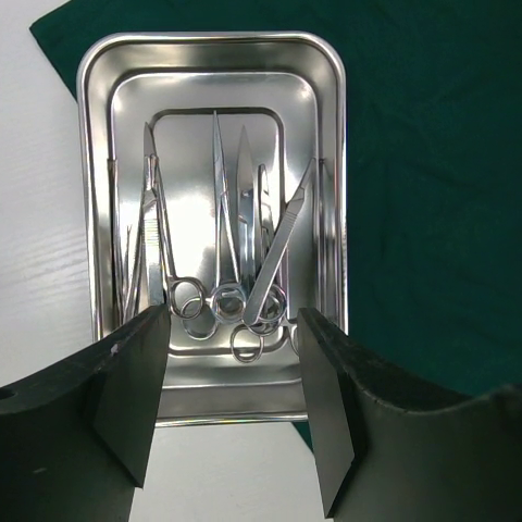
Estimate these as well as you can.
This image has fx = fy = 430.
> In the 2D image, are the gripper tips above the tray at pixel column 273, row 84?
no
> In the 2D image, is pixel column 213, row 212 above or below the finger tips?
above
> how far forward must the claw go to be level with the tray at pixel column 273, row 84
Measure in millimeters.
201 mm
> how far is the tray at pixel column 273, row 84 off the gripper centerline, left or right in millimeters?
24 mm right
